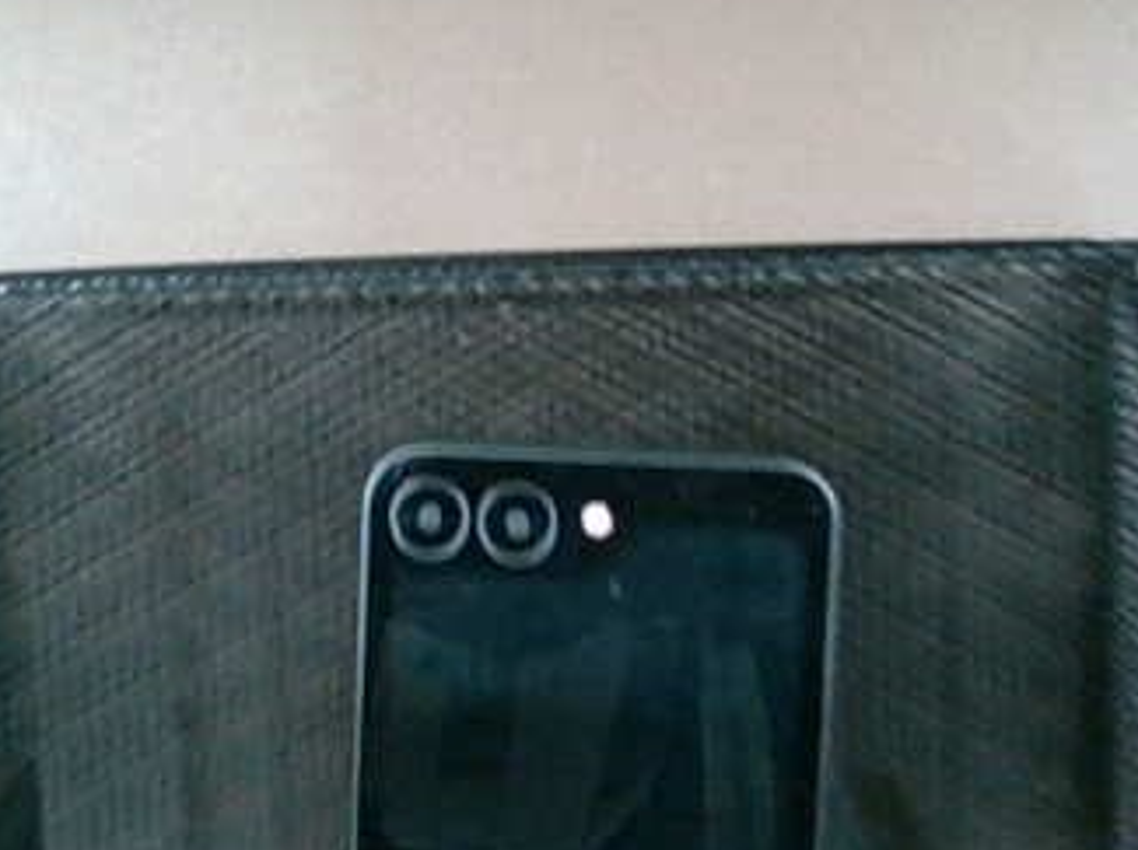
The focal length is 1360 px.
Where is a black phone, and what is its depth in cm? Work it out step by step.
Pixel: (590, 722)
Edge pixels: (357, 709), (826, 724)
Apparent size = sqrt((826 - 357)**2 + (724 - 709)**2) = 469 px
Actual size ~ 7.1 cm
Depth = focal length * actual size / apparent size = 1360 * 7.1 / 469 = 20.6 cm
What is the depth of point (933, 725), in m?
0.283
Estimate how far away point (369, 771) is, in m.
0.206
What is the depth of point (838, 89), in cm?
27.9
